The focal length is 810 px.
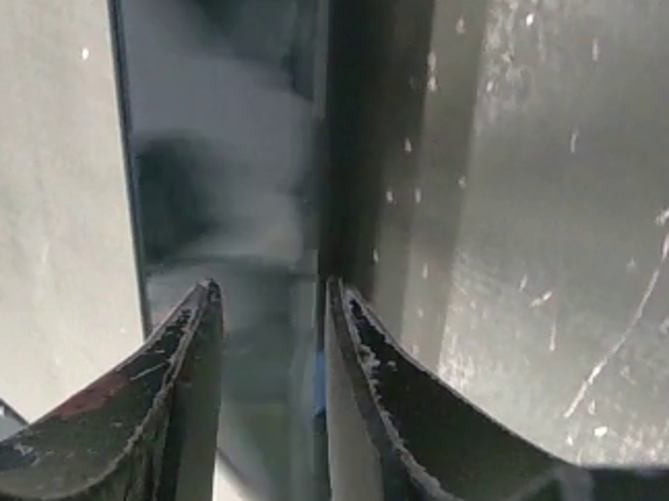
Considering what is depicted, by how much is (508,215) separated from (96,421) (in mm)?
86

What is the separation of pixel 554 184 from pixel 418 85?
0.098 ft

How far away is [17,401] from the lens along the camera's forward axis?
0.352 m

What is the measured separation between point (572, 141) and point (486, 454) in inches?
2.76

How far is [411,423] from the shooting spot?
0.087m

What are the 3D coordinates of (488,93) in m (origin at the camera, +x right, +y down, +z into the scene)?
(0.026, -0.027, 0.138)

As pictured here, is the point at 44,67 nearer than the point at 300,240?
No

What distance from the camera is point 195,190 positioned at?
18.3 cm

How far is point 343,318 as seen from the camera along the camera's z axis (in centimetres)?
12.5

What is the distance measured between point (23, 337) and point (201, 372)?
0.228m

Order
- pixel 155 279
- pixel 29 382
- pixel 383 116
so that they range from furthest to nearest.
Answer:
pixel 29 382, pixel 155 279, pixel 383 116

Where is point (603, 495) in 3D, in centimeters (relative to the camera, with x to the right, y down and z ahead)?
(1.1, 1.0, 3.6)

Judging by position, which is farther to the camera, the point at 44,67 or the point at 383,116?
the point at 44,67

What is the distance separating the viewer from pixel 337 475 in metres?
0.131

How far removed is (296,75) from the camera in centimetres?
14.7

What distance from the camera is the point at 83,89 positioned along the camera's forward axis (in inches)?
8.46

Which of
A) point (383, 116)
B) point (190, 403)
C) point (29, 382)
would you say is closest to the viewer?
point (190, 403)

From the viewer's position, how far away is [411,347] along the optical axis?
0.177 metres

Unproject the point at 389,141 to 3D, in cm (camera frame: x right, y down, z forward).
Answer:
(1.0, -2.1, 15.5)

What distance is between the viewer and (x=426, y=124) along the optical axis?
0.487 ft

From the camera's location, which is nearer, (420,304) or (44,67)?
(420,304)

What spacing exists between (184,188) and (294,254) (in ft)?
0.114

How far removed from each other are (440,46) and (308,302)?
61mm
